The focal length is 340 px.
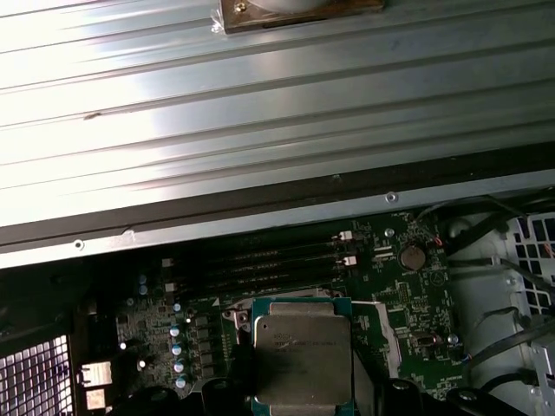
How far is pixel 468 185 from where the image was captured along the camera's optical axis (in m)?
0.14

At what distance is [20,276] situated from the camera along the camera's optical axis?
0.18 metres

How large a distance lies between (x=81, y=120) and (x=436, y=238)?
1.118 feet

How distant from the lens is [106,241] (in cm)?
14.5

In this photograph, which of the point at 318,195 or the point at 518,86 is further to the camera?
the point at 518,86

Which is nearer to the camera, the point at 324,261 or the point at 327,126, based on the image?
the point at 324,261

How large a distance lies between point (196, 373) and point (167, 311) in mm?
56

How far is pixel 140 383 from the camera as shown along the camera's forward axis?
0.28 m

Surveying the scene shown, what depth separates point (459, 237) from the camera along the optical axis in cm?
30.1

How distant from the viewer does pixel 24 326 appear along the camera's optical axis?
202mm

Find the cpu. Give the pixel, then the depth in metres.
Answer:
(303,351), 0.147 metres

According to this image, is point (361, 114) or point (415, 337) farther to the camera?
point (361, 114)

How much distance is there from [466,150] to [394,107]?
7.7 cm

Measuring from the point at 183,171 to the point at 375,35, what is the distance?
8.70 inches

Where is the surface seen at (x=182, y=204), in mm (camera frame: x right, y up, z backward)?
(-41, 4, -148)

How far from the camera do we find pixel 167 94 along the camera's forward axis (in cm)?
32.1

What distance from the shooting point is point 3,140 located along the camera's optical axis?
328mm

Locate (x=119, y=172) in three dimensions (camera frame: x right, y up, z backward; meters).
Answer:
(-0.147, 0.037, -0.317)
